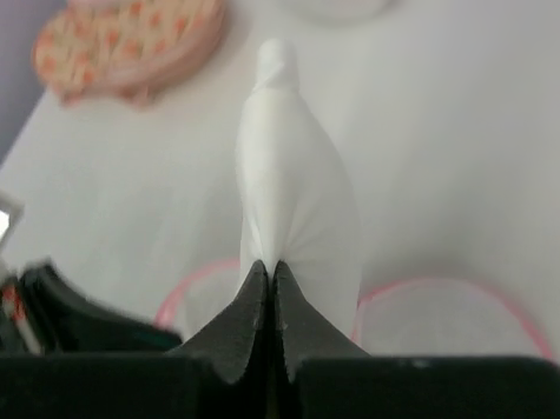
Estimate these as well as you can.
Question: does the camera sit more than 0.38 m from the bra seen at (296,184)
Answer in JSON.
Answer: {"estimate": false}

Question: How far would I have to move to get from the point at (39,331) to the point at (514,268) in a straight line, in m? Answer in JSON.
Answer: {"estimate_m": 0.355}

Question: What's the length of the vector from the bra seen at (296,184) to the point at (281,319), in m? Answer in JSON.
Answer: {"estimate_m": 0.073}

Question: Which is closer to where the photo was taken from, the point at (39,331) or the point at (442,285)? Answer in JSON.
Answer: {"estimate": "point at (39,331)"}

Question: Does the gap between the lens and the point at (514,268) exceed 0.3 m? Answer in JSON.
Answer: {"estimate": true}

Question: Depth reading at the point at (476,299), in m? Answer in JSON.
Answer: {"estimate_m": 0.371}

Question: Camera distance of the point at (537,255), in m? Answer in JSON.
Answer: {"estimate_m": 0.366}

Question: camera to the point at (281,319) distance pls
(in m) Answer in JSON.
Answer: {"estimate_m": 0.097}

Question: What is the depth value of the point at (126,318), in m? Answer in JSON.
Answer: {"estimate_m": 0.343}

